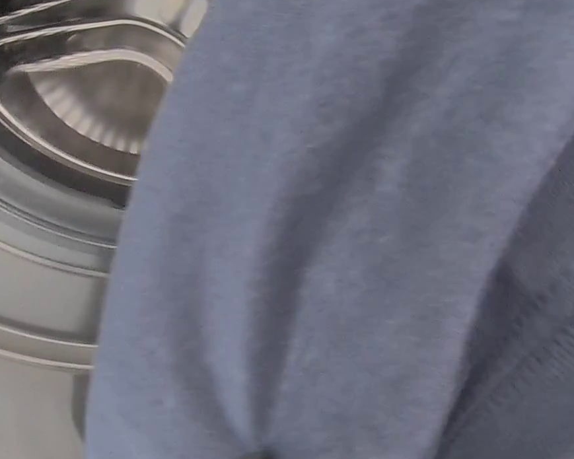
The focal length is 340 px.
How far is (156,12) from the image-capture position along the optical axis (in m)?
0.35

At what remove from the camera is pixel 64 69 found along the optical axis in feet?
1.12

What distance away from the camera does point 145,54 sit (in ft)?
1.21

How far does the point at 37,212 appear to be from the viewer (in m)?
0.14

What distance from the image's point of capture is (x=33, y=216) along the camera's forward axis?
13.5 cm

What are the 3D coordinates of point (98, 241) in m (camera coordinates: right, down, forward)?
(-0.086, 0.004, 0.150)

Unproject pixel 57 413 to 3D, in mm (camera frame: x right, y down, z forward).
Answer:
(-138, 101, 167)

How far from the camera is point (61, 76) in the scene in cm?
34.4

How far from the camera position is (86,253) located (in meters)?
0.15

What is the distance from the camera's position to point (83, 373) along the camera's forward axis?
16.4 cm

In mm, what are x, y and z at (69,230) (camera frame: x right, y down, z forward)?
(-97, -2, 144)

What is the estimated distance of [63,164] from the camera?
7.19 inches
